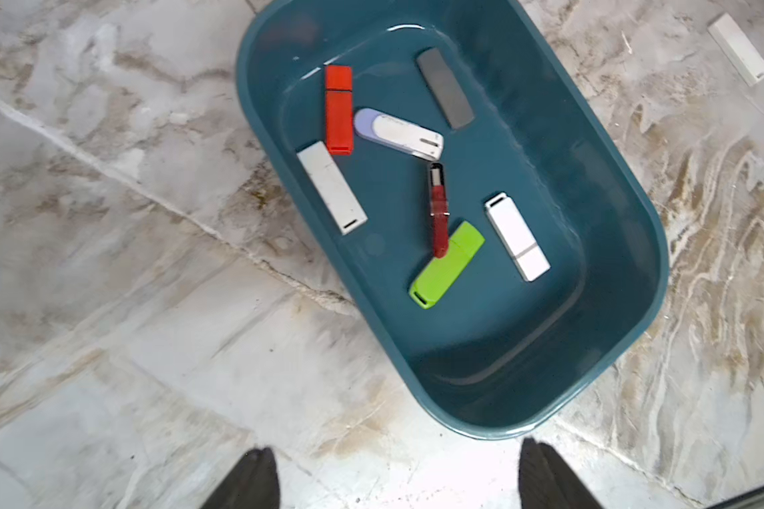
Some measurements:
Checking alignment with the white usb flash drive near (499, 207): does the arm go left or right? Right, I think.
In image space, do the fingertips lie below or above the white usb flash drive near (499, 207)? The fingertips appear below the white usb flash drive near (499, 207) in the 2D image.
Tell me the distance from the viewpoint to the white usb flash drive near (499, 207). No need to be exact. I'd estimate 12 inches.
